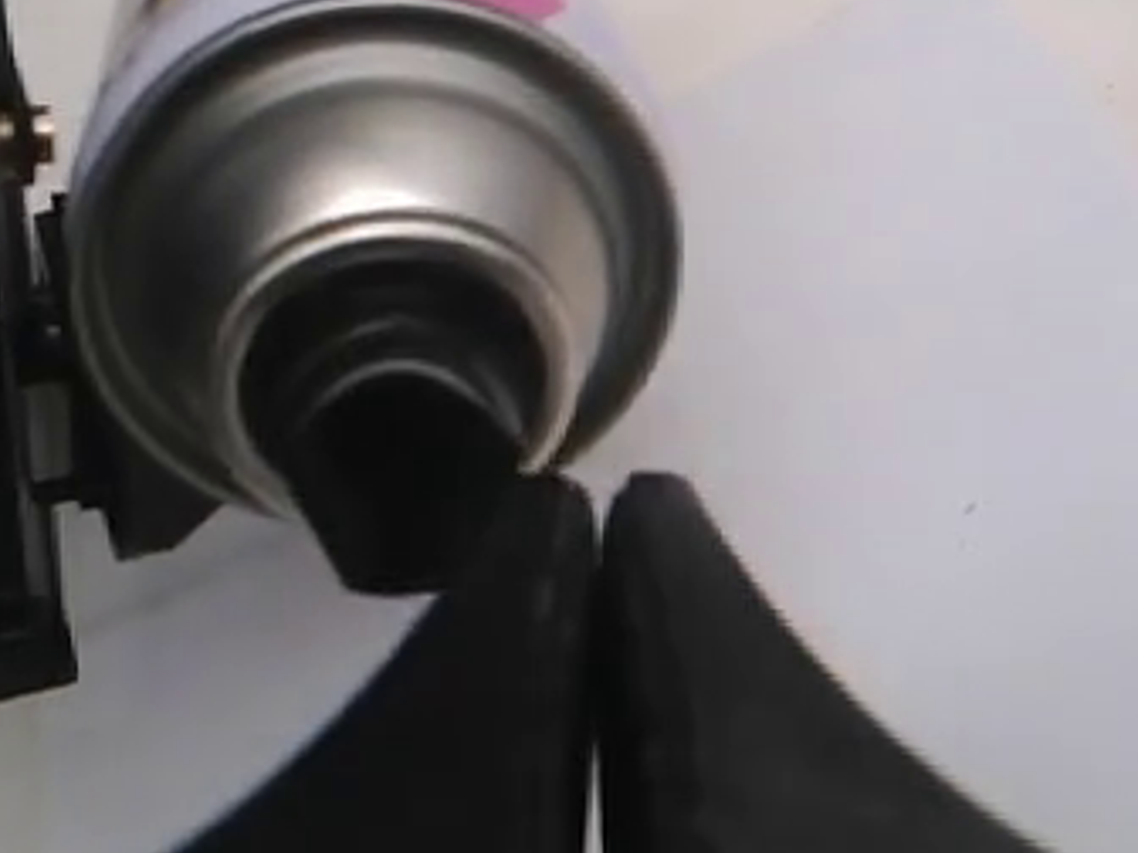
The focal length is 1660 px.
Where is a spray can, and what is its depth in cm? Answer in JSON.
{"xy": [377, 235], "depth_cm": 14.5}
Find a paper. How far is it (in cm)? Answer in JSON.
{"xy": [987, 445], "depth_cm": 27.2}
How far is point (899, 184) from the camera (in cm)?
31.0
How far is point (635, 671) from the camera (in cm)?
8.9
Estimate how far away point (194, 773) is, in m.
0.290
